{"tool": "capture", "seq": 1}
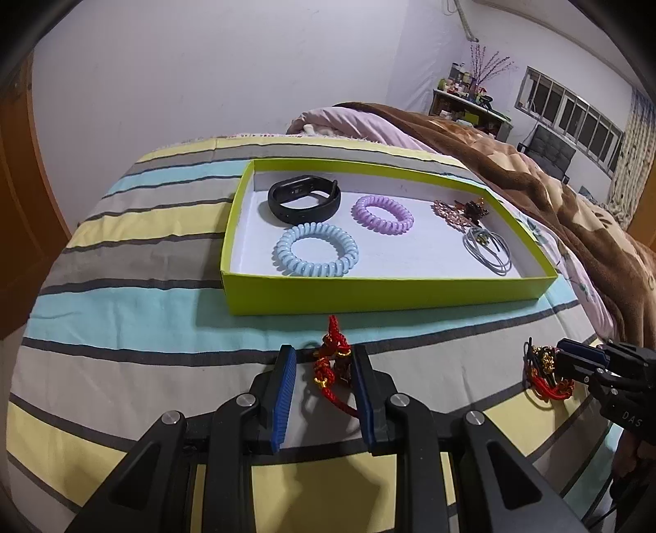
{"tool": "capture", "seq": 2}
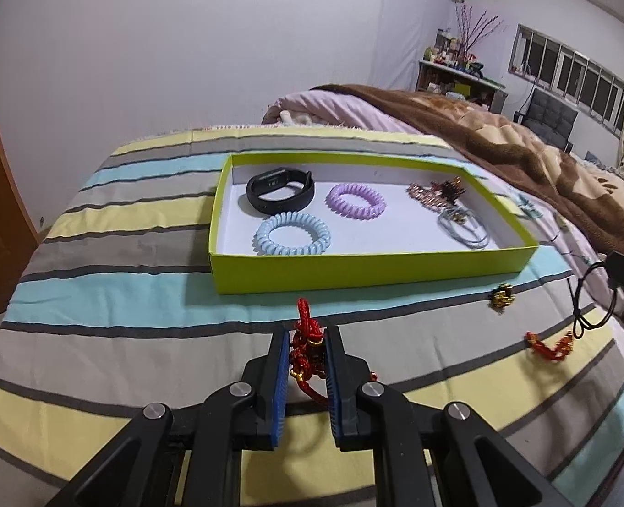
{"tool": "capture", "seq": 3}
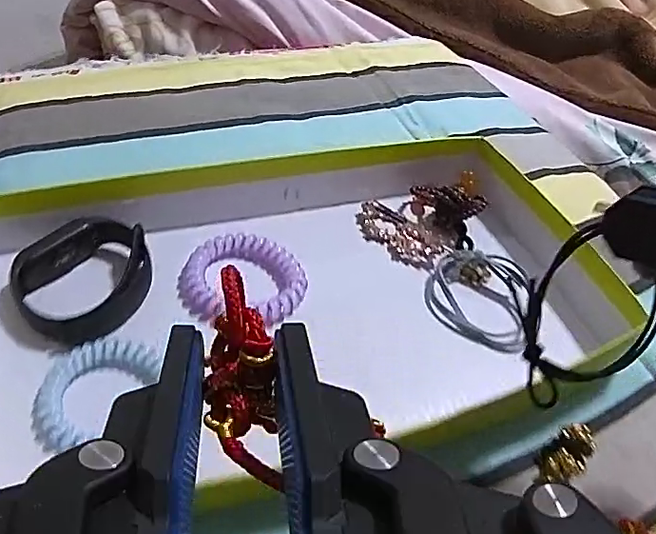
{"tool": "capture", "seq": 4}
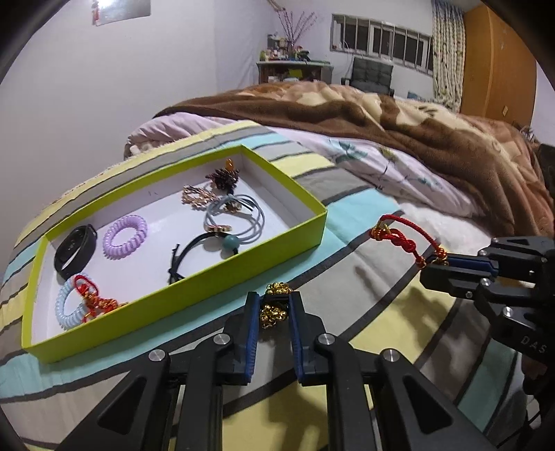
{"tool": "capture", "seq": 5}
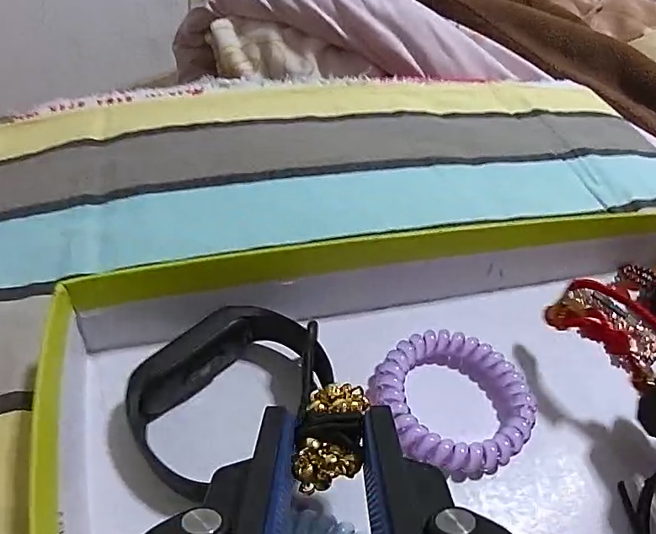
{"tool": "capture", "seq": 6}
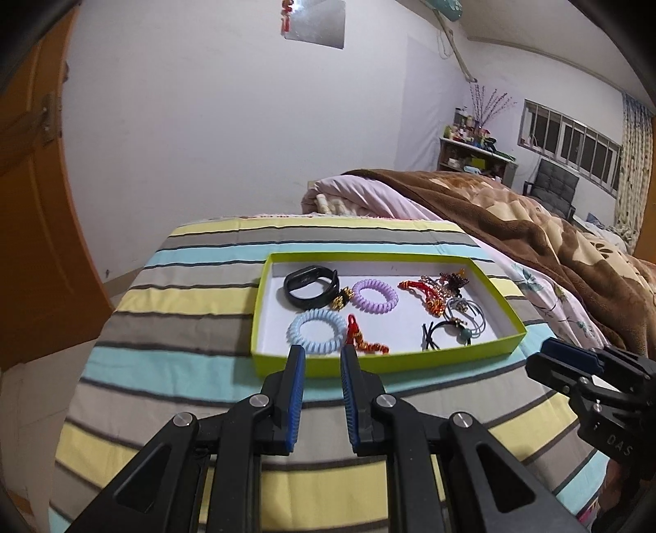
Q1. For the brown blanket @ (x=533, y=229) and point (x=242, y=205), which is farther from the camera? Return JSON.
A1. {"result": "point (x=242, y=205)"}

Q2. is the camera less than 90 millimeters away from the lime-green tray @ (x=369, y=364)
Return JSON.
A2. {"result": false}

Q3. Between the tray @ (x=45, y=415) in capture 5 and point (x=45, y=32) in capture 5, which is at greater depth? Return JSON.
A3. {"result": "point (x=45, y=32) in capture 5"}

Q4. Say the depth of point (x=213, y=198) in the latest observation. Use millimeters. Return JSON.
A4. {"result_mm": 1130}

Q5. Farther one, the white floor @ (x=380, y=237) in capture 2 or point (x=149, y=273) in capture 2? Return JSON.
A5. {"result": "white floor @ (x=380, y=237) in capture 2"}

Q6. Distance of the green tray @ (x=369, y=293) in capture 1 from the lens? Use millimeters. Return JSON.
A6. {"result_mm": 134}

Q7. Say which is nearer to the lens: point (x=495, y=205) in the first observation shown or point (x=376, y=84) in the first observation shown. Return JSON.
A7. {"result": "point (x=495, y=205) in the first observation shown"}

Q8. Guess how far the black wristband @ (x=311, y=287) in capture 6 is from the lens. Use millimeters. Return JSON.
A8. {"result_mm": 298}

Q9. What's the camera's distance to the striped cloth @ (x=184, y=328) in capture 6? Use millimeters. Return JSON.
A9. {"result_mm": 232}

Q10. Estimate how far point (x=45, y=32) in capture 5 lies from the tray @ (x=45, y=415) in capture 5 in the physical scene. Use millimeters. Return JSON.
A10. {"result_mm": 1136}

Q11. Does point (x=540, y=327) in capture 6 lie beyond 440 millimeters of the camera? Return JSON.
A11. {"result": false}

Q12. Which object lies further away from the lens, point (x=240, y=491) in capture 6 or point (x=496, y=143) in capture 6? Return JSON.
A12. {"result": "point (x=496, y=143) in capture 6"}

